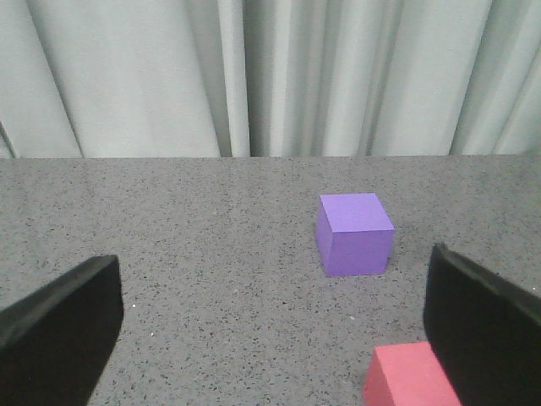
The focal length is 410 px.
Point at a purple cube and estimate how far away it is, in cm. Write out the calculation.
Pixel: (353, 227)
Edge pixels: (353, 193), (356, 274)
Size in the image = sqrt((356 - 353)^2 + (274 - 193)^2) = 81 px
Physical size ≈ 8.2 cm
Depth = focal length * physical size / size in the image = 410 * 8.2 / 81 = 41.5 cm
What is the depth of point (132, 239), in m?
0.461
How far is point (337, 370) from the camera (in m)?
0.336
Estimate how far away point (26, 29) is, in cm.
49.5
